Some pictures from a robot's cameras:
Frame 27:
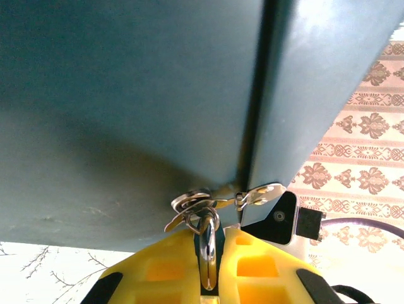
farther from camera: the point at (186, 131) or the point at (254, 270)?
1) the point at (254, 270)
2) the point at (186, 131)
1
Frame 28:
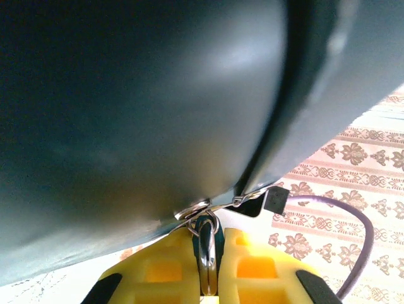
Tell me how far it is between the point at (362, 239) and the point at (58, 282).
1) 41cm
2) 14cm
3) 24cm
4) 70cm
4
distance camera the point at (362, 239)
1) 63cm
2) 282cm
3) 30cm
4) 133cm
1
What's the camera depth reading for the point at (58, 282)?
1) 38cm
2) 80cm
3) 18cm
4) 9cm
3
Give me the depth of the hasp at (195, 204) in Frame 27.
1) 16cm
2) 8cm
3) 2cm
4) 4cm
2
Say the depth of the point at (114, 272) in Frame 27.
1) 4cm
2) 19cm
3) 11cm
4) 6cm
4
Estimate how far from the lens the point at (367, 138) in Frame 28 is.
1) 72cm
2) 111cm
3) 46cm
1
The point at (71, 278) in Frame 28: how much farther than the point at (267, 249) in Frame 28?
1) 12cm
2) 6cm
1
